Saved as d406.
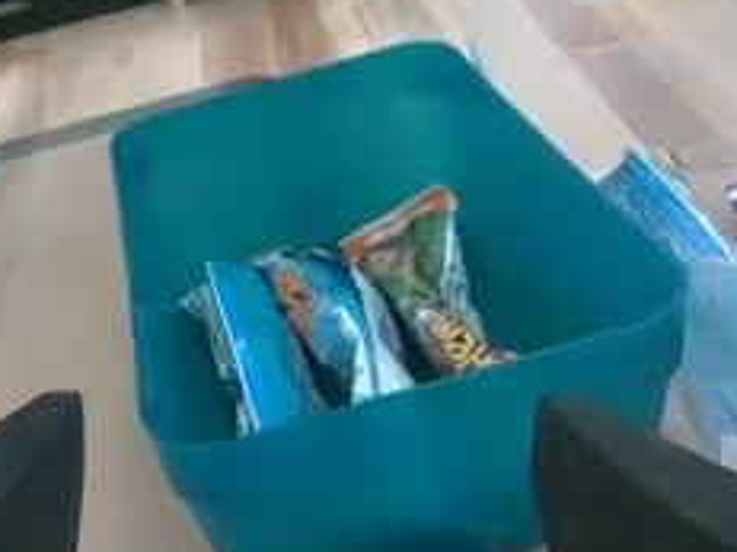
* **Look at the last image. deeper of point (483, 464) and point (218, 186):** point (218, 186)
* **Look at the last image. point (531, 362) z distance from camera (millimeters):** 225
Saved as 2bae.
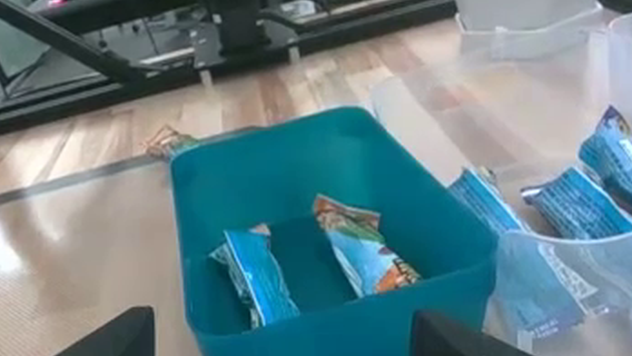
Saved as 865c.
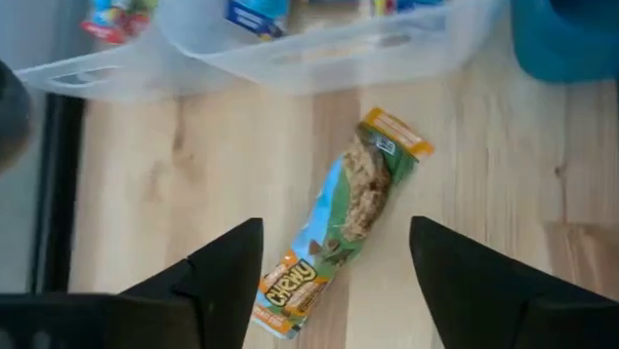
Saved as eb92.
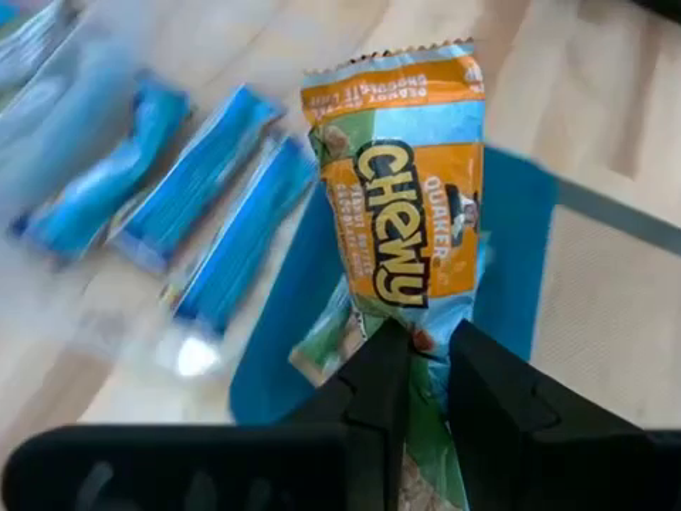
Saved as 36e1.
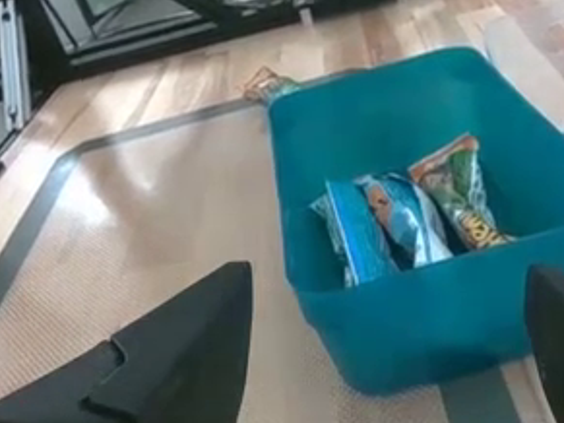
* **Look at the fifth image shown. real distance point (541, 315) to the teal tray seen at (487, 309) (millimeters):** 138
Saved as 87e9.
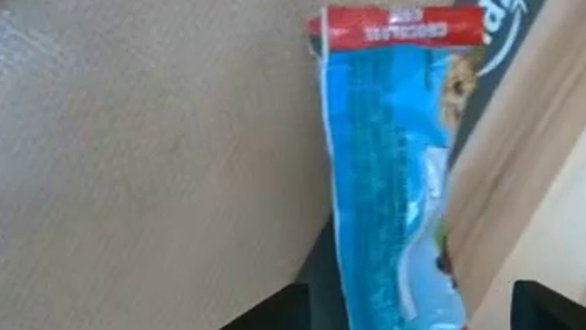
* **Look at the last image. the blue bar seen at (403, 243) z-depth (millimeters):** 124
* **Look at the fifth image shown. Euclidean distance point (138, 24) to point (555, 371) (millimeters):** 783
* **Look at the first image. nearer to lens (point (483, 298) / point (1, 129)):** point (483, 298)
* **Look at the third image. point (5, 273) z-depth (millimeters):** 264
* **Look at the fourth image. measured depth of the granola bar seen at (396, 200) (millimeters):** 82
